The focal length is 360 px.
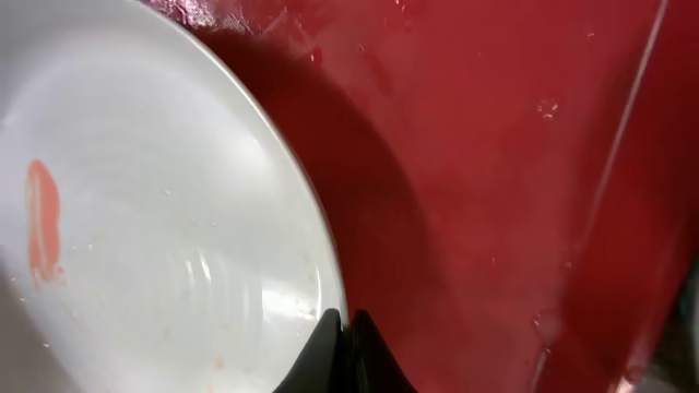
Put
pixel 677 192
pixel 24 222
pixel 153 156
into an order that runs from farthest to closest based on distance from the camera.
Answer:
pixel 24 222, pixel 153 156, pixel 677 192

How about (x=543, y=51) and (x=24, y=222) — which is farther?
(x=24, y=222)

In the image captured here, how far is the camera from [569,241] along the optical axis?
96mm

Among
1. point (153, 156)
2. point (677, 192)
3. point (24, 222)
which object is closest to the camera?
point (677, 192)

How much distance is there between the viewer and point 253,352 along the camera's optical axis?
0.122 meters

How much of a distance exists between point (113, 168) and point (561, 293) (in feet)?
0.487

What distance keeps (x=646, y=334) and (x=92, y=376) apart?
20.2 centimetres

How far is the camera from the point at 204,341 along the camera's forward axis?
128 millimetres

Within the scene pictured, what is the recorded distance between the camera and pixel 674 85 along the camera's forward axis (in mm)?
81

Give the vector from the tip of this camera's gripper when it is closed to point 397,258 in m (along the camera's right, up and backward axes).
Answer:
(0.016, 0.015, -0.014)

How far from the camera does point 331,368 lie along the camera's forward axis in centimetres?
6.4

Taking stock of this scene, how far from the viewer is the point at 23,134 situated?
0.427 ft

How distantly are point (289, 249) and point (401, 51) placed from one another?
0.217 ft

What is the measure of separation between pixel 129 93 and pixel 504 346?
0.142 m

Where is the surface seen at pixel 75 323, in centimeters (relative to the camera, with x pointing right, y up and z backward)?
(-11.3, -5.4, -14.7)

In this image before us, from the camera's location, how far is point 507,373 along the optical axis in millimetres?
109

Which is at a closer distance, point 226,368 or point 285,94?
point 285,94

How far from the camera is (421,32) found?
9.3 cm

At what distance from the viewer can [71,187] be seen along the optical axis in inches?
5.10

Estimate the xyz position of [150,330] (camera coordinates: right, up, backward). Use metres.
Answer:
(-0.075, -0.052, -0.135)

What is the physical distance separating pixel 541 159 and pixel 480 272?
3.6 cm

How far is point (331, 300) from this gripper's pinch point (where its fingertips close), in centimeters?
1.6

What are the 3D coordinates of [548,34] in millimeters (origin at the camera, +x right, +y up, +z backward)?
(50, 40, -86)

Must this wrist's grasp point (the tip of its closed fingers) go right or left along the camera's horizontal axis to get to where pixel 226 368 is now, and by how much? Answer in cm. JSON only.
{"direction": "left", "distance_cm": 4.3}

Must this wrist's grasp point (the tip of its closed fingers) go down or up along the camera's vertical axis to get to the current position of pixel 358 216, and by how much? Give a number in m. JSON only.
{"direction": "up", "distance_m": 0.028}

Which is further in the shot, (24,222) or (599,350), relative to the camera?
(24,222)

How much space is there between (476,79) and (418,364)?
89 millimetres
